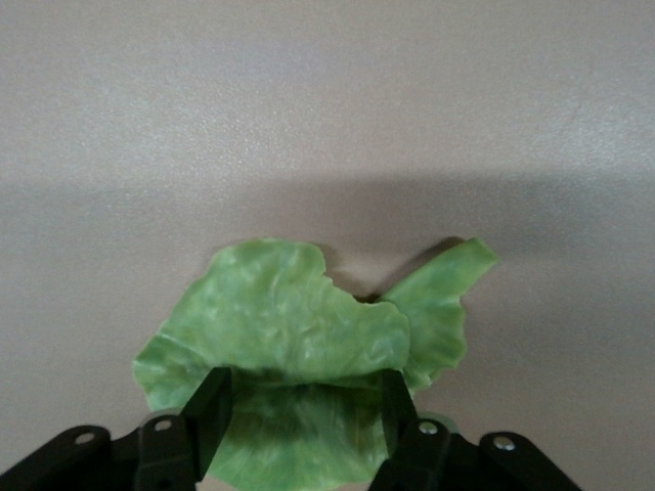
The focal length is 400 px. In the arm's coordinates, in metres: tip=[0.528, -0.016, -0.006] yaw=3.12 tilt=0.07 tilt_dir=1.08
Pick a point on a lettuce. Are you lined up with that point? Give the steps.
Lettuce: pixel (296, 358)
Spot straight below the gripper: (305, 399)
Offset right in the picture ≈ -0.002 m
Offset up in the picture ≈ 0.025 m
Picture right, in the arm's axes = (cos(yaw), sin(yaw)) = (cos(3.12), sin(3.12)) = (-1.000, 0.022)
Picture up, in the arm's axes = (-sin(yaw), cos(yaw)) = (-0.022, -1.000)
Move = offset right × picture right + offset up × picture up = -0.002 × (-1.000, 0.022) + 0.025 × (-0.022, -1.000) = (0.001, -0.025) m
Target = tip + move = (0.528, -0.016) + (0.001, -0.025) = (0.529, -0.041) m
Length of the move = √(0.001² + (-0.025)²) = 0.025 m
Lined up (within 0.02 m)? 0.025 ≥ 0.02, so no
